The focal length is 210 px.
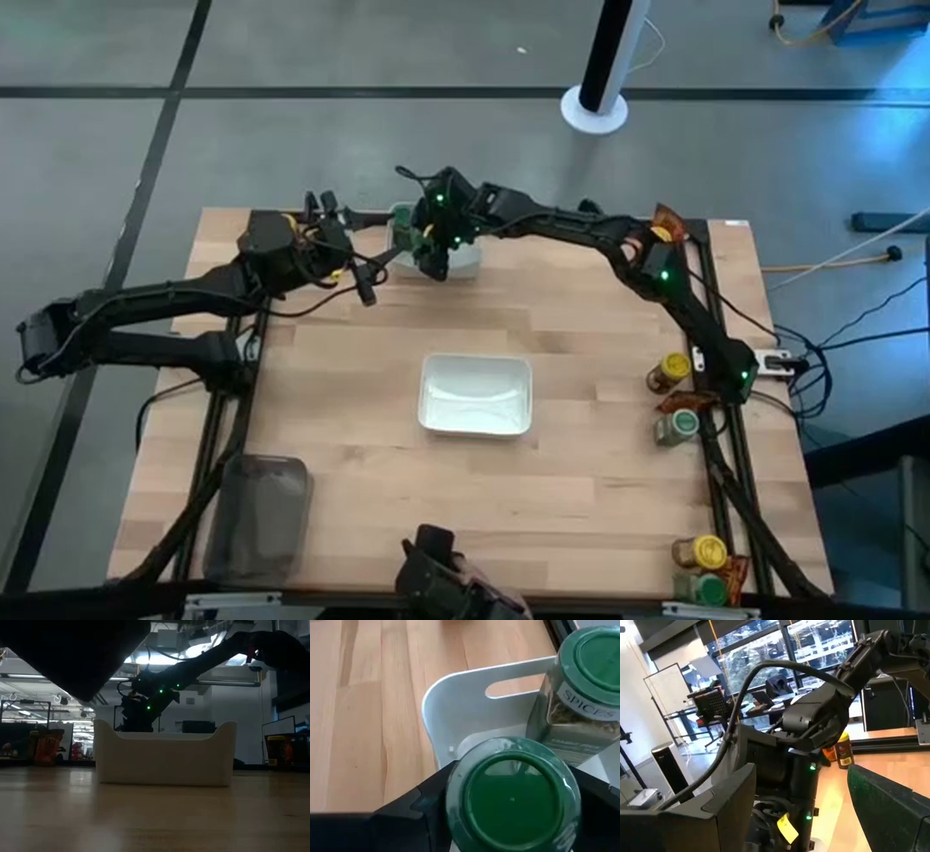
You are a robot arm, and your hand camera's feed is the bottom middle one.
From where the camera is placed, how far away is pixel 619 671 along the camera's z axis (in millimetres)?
80

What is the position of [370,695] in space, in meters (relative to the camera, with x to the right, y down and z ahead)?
(-0.098, -0.042, 0.226)

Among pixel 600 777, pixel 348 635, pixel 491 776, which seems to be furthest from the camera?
pixel 348 635

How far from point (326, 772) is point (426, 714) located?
13.3 cm

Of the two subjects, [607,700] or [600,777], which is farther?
[600,777]

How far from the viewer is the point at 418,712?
8.37 inches

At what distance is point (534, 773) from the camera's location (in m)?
0.07

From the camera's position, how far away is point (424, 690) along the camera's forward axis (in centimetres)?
22.2

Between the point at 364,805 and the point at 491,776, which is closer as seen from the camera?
the point at 491,776

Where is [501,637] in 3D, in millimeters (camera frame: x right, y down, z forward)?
(41, -113, 238)

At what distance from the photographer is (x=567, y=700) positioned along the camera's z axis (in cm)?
8.8

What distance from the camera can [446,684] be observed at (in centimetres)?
13.2

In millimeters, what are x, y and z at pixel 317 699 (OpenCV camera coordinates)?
(-153, -38, 231)

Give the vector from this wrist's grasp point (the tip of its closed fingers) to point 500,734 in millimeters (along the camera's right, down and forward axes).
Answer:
(12, -20, 77)

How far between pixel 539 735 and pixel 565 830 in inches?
2.60

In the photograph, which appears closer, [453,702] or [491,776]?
[491,776]

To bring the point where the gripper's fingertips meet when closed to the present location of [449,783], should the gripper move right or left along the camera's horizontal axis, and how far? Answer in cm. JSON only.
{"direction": "left", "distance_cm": 2.4}

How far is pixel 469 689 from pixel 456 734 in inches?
1.85

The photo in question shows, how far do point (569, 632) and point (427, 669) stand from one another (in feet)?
0.52

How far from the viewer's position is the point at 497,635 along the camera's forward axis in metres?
0.24

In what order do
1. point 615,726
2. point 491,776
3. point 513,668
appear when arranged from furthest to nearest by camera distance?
1. point 513,668
2. point 615,726
3. point 491,776

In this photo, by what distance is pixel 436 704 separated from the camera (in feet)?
0.45

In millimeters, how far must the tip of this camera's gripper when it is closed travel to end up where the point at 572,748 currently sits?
46

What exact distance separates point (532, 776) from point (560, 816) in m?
0.01

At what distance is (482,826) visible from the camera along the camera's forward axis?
0.06 m

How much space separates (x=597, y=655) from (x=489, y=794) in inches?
2.88

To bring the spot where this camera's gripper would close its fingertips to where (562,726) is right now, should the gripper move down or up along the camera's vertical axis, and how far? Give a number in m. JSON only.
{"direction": "up", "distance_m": 0.023}
